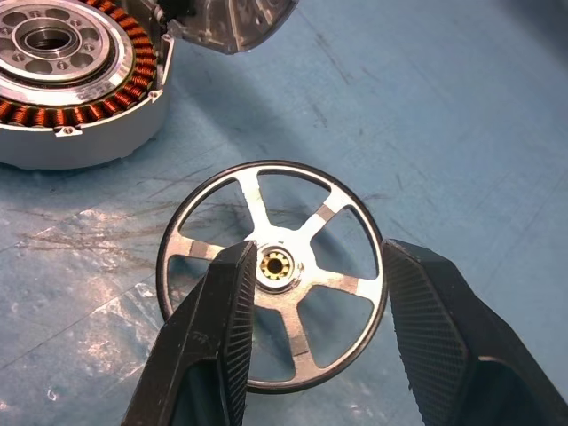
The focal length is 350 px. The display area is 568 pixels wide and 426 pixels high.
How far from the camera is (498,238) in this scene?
0.22 metres

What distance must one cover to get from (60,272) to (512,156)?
299mm

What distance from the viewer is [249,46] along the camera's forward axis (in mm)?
137

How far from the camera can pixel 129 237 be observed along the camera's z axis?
0.471ft

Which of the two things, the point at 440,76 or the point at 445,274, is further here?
the point at 440,76

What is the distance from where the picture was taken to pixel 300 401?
0.451 ft

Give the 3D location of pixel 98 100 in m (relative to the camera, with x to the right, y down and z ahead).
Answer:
(-0.073, -0.045, 0.139)

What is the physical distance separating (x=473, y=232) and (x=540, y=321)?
62 mm

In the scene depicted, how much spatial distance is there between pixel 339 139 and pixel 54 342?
0.17 meters

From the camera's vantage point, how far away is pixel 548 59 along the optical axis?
1.159 ft

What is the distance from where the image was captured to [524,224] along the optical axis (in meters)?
0.23

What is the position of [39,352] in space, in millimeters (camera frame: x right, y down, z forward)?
(-84, 50, 120)

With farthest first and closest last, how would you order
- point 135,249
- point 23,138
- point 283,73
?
1. point 283,73
2. point 135,249
3. point 23,138

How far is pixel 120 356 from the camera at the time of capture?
0.411ft

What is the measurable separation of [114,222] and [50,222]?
2.4 cm

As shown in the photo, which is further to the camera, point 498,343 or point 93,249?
point 93,249

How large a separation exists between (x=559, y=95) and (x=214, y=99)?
1.108 feet

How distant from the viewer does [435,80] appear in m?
0.27

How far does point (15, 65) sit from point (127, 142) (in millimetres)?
49

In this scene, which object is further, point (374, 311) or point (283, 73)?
point (283, 73)

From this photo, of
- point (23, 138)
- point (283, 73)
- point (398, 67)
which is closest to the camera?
point (23, 138)

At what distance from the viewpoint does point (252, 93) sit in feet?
0.67

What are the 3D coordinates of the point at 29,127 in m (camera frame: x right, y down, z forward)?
(-0.086, -0.029, 0.118)
